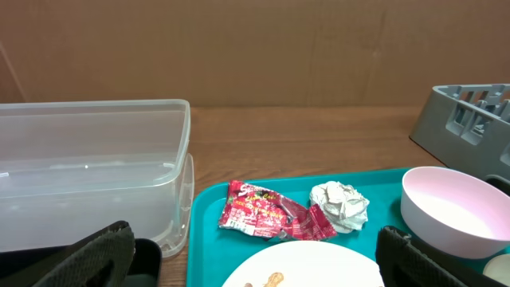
1. Locate the red snack wrapper in 3D relative to the camera. Output x, y, z in centimeters, where the axes are x right, y down, z forward.
[0.6, 8.2, 30.5]
